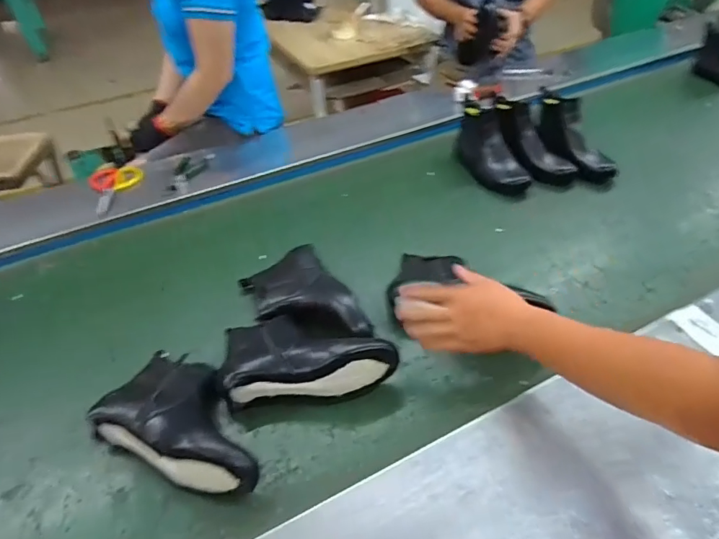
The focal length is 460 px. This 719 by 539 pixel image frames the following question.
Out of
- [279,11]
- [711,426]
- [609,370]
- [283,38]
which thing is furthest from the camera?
[279,11]

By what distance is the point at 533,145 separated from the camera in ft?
3.540

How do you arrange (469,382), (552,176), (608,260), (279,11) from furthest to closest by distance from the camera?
(279,11), (552,176), (608,260), (469,382)

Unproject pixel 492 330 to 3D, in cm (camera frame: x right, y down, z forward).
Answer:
(17.8, 8.1, 60.9)

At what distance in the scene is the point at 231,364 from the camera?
2.290ft

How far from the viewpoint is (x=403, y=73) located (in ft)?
6.915

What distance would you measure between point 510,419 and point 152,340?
0.728 metres

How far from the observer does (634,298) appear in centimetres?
78.1

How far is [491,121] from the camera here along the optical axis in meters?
1.066

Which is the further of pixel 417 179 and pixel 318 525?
pixel 417 179

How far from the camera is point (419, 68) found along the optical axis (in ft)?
6.768

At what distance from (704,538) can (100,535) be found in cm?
68.0

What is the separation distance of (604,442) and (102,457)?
0.663 m

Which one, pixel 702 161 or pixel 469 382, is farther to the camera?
pixel 702 161

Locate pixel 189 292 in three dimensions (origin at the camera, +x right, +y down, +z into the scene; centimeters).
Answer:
(-35.9, 5.0, 96.5)

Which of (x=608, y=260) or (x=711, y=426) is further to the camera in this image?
(x=608, y=260)

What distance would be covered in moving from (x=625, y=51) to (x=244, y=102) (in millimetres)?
1587

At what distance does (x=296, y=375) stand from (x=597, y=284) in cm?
54.2

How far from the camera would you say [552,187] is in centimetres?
107.3

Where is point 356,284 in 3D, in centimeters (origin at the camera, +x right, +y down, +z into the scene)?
(-0.5, 2.7, 82.1)

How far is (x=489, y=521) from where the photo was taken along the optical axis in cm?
51.0

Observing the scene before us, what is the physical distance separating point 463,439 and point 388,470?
0.341ft

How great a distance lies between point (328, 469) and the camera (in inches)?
23.38
